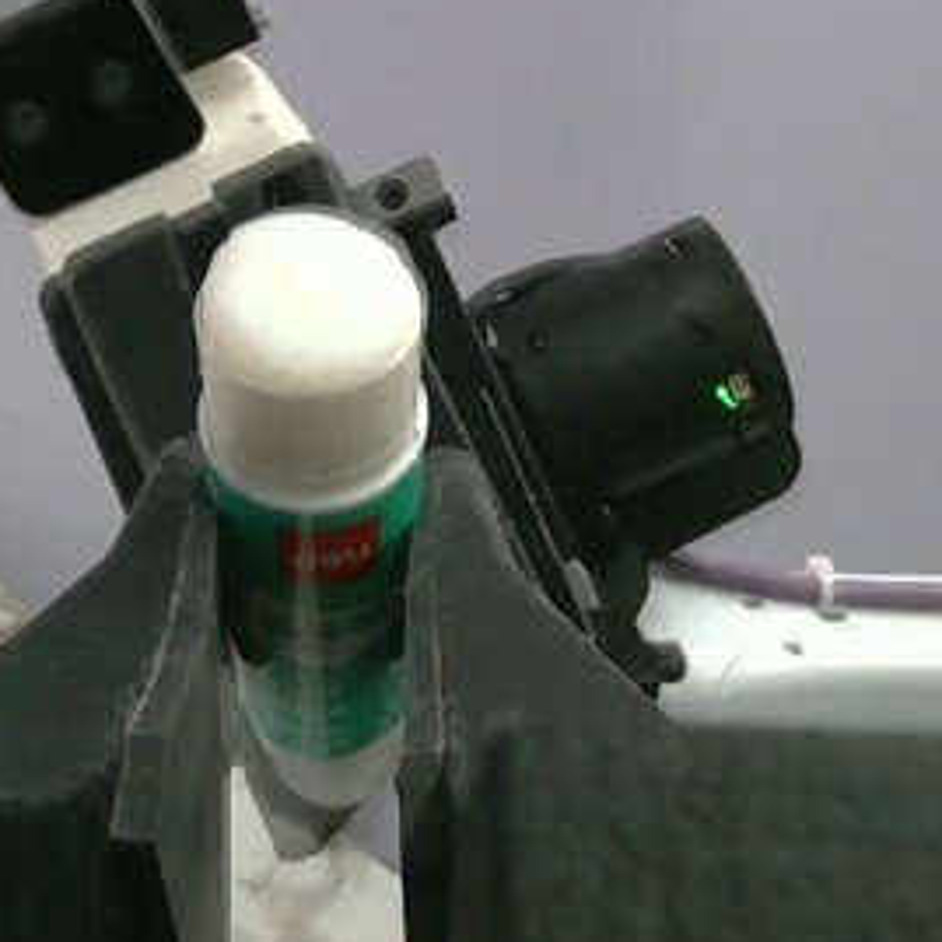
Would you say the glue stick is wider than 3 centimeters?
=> nope
